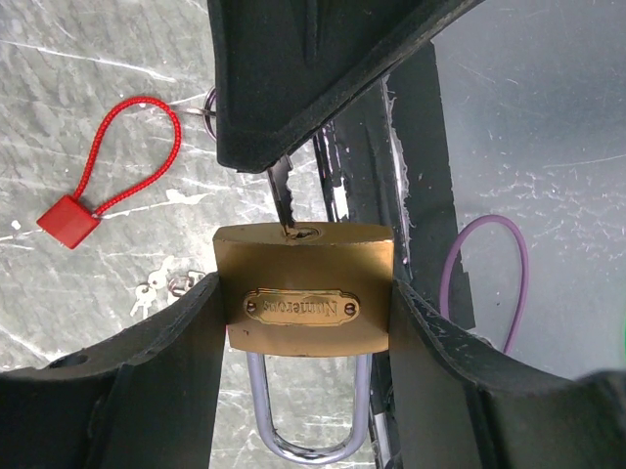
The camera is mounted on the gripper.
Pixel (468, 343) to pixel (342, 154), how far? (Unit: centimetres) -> 31.8 centimetres
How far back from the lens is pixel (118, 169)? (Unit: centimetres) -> 35.8 centimetres
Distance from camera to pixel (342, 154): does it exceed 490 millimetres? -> no
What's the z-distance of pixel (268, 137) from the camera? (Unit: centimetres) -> 10.7 centimetres
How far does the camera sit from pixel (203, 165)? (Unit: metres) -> 0.369 metres
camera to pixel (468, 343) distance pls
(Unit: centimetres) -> 8.7 centimetres
